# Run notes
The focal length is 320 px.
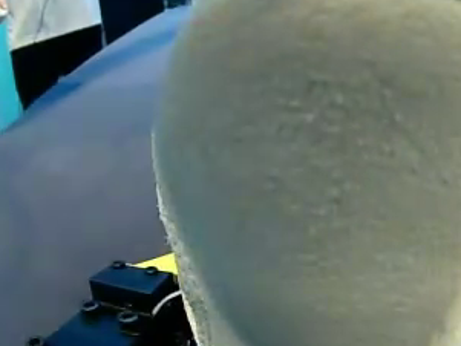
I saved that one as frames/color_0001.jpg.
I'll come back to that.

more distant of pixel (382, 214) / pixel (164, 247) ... pixel (164, 247)
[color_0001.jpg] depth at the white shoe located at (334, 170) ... 4 cm
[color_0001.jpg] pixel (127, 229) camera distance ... 18 cm
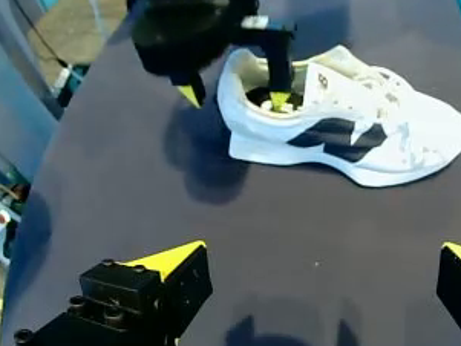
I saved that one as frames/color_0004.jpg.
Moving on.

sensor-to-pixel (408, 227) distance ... 31 cm
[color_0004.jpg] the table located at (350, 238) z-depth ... 32 cm
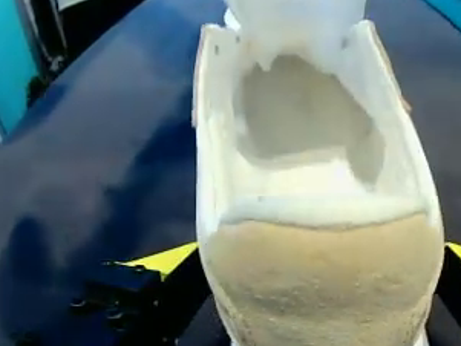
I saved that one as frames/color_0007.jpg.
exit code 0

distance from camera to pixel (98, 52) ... 51 cm
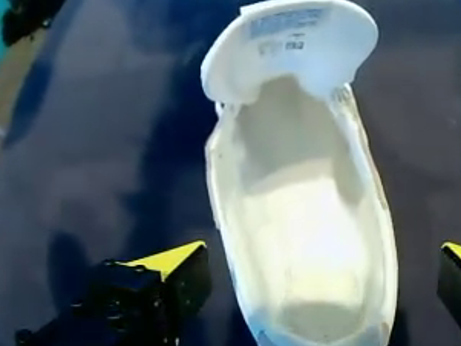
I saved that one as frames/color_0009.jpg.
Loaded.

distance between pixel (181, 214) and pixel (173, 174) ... 4 cm
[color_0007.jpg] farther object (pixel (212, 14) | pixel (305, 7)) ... pixel (212, 14)
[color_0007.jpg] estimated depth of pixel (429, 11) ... 41 cm
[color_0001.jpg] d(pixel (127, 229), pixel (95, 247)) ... 2 cm
